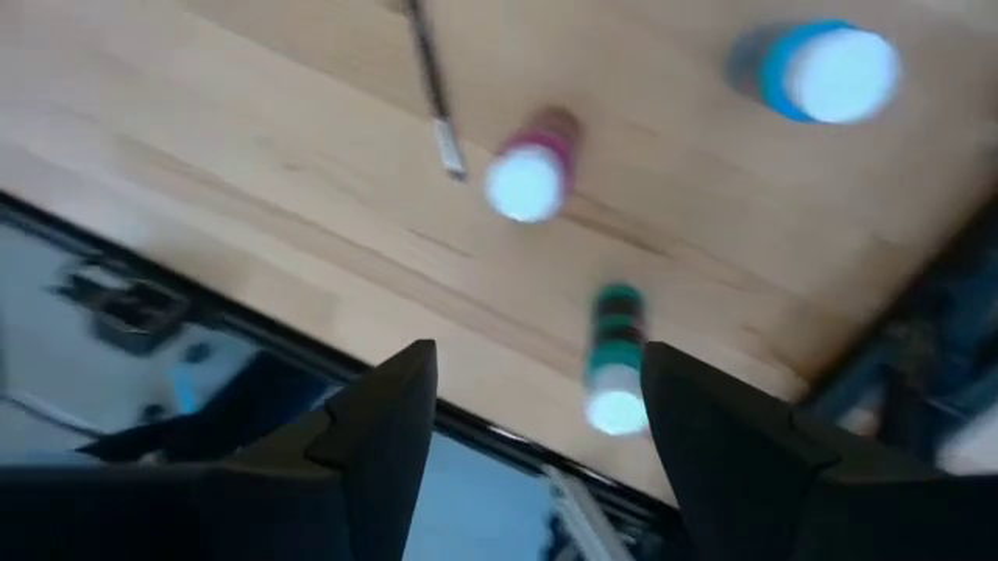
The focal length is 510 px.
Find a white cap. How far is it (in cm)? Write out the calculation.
Pixel: (844, 75)
Edge pixels: (843, 30), (843, 122)
Size in the image = 122 - 30 = 92 px
Real size ~ 2.7 cm
Distance from the camera = focal length * real size / size in the image = 510 * 2.7 / 92 = 15.0 cm
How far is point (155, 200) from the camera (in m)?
0.357
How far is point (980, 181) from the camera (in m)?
0.244
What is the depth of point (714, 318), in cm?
30.5
